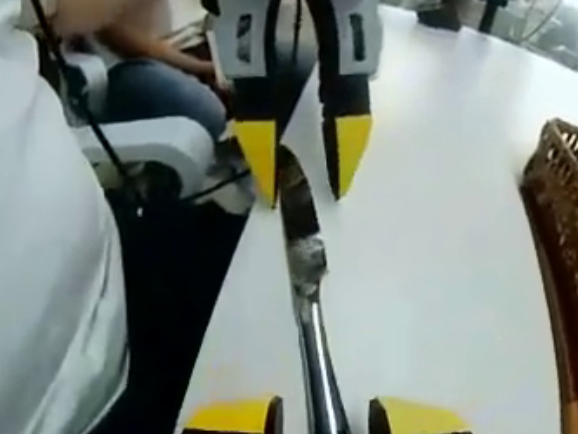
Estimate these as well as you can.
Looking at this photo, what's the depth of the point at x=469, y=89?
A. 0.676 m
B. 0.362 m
B

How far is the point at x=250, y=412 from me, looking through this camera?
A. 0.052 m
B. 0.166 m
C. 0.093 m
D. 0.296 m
C

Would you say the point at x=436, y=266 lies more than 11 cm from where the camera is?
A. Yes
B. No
A

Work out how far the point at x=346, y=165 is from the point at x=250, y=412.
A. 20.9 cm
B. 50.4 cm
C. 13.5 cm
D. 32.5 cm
C

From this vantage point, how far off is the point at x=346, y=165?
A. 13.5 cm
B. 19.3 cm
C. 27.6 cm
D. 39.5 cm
B

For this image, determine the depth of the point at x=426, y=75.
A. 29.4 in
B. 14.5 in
B

